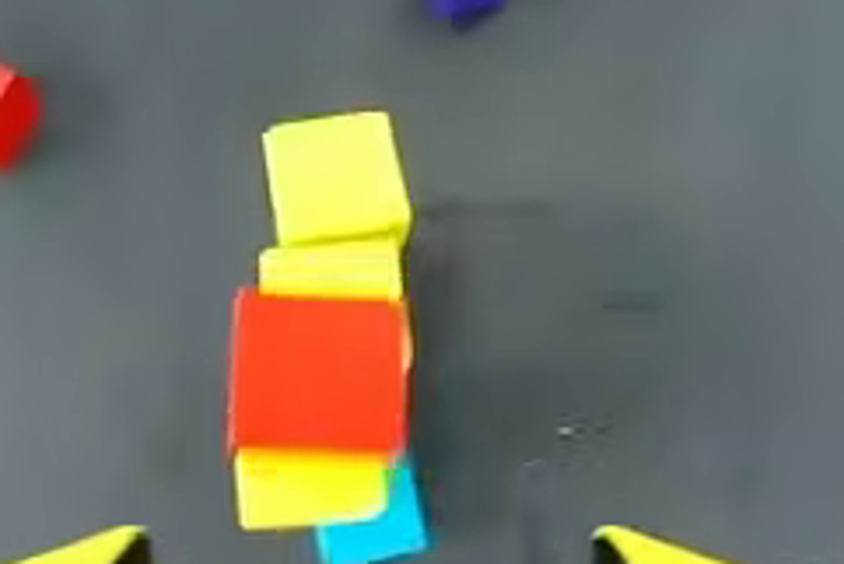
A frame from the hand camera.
is the yellow cube at (330, 169) over 14 mm wide
Answer yes or no.
Answer:
Yes
Along the viewing direction, how far away is the yellow cube at (330, 169)? (in mm)
Answer:
170 mm
